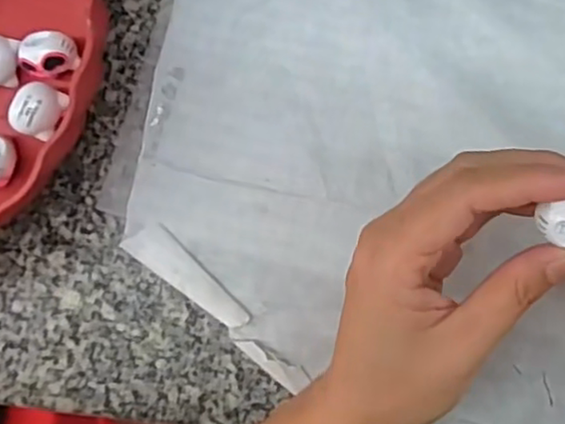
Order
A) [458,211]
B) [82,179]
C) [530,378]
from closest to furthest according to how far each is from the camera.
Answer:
[458,211], [530,378], [82,179]

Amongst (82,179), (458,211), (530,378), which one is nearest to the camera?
(458,211)

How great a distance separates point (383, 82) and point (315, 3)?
0.05 metres

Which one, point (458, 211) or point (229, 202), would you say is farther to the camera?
point (229, 202)

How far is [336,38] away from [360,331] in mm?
146

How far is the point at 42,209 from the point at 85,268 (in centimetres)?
3.8

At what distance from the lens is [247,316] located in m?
0.30

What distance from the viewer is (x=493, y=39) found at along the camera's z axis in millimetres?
269

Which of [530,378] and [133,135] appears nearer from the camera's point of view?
[530,378]

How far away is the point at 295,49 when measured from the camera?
298mm

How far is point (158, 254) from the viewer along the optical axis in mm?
317

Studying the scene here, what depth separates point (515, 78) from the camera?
0.871 feet

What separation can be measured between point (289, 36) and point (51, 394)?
207 mm

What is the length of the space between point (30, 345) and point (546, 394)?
0.809ft

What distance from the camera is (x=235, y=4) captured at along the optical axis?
0.31m

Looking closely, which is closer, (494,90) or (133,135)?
(494,90)

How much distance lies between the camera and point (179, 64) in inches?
12.52

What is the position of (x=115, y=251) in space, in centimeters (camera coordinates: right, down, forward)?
(-7.8, 1.8, 32.9)

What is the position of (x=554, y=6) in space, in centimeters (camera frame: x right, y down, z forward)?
(12.3, -9.3, 26.1)

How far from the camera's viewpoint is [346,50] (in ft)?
0.95

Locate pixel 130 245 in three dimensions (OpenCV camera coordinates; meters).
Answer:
(-0.070, 0.014, 0.322)

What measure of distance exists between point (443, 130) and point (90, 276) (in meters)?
0.19

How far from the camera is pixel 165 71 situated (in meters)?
0.32
